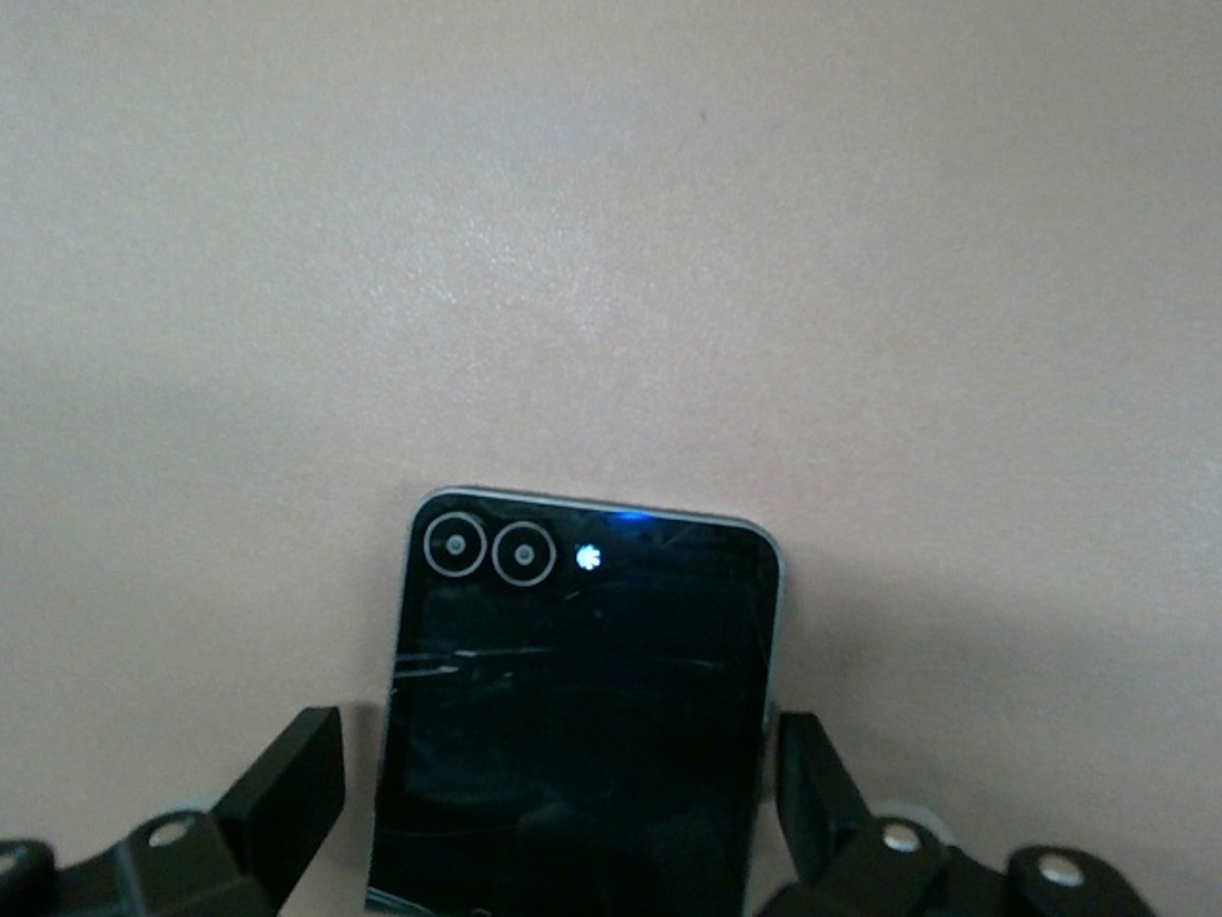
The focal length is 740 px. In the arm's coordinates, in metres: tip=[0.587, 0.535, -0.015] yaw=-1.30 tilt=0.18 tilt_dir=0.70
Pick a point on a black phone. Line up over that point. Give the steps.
Black phone: at (575, 709)
Going straight down, the gripper lands at: (567, 730)
Gap right in the picture ≈ 0.005 m
Gap up in the picture ≈ 0.012 m
Picture right, in the arm's axes = (cos(yaw), sin(yaw)) = (cos(-1.30), sin(-1.30)) = (0.267, -0.964)
Picture up, in the arm's axes = (-sin(yaw), cos(yaw)) = (0.964, 0.267)
Move = gap right × picture right + gap up × picture up = 0.005 × (0.267, -0.964) + 0.012 × (0.964, 0.267) = (0.013, -0.002) m
Target = tip + move = (0.587, 0.535) + (0.013, -0.002) = (0.600, 0.533) m
Distance to move = √(0.013² + (-0.002)²) = 0.013 m
Lined up to begin with (within 0.02 m)? 0.013 < 0.02, so yes
